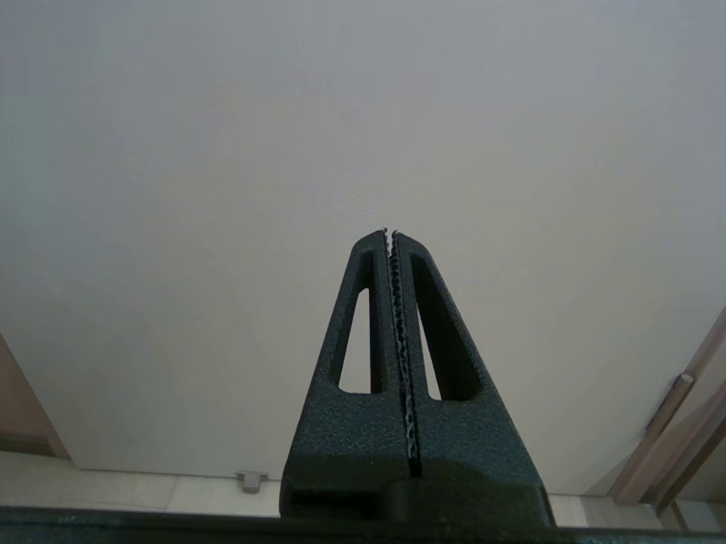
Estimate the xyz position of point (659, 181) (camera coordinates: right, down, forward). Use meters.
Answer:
(0.282, -0.086, 0.468)

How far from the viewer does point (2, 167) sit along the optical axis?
1.604ft

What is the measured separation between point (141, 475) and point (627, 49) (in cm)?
92.8

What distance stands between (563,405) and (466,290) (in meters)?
0.256

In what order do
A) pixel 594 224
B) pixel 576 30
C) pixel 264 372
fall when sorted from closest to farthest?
pixel 576 30 → pixel 594 224 → pixel 264 372

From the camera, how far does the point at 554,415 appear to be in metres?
0.693

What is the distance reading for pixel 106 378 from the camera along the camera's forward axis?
0.689 meters

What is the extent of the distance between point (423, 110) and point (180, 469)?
0.732m

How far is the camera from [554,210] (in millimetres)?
493

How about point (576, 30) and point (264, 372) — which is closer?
point (576, 30)

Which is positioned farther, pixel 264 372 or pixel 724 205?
pixel 264 372

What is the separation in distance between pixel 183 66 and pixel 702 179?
19.28 inches

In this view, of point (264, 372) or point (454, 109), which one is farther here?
point (264, 372)

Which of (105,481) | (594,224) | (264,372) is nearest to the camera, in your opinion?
(594,224)

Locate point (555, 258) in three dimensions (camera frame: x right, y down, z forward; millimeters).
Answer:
(207, -14, 527)

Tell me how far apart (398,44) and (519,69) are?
4.12 inches

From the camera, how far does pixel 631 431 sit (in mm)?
707

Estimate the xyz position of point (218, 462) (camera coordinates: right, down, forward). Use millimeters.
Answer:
(-246, 323, 809)

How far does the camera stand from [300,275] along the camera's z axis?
55.7cm

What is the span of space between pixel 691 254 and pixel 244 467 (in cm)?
71.4

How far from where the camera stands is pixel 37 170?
1.608ft

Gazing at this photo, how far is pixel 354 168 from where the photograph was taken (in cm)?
47.4

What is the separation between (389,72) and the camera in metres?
0.420
